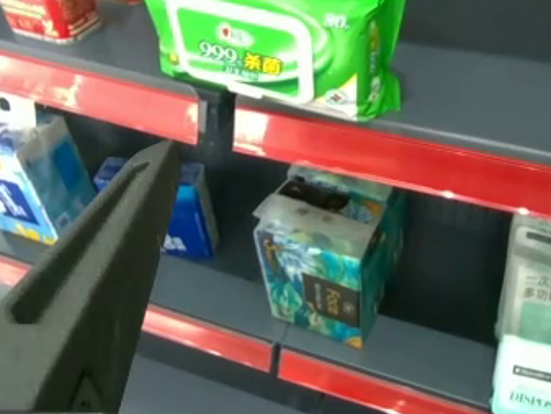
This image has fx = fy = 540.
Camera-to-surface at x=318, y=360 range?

70.1 cm

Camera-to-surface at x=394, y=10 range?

36.1 cm

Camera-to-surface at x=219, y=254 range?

84.7 cm

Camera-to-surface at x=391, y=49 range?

38.3 cm

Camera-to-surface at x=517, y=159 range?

36.9 cm

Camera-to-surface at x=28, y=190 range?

81.0 cm

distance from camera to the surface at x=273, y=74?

39.0 cm

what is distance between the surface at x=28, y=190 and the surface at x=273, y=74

54.6 cm

